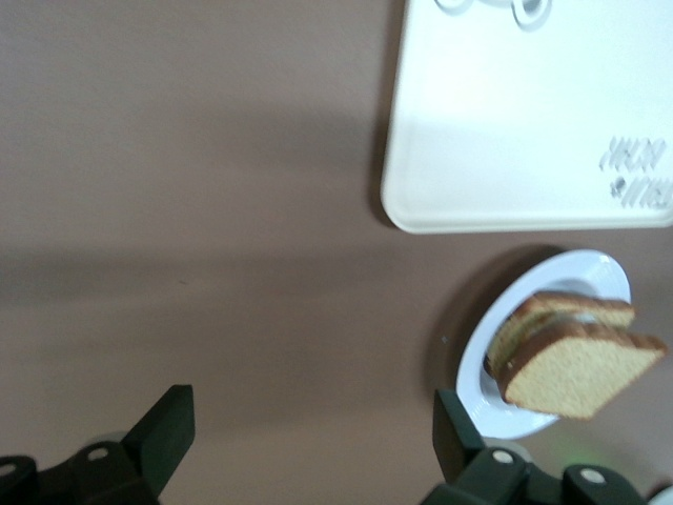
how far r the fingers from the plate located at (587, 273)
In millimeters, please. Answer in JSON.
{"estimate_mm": 337}
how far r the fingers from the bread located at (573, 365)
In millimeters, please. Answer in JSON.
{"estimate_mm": 299}
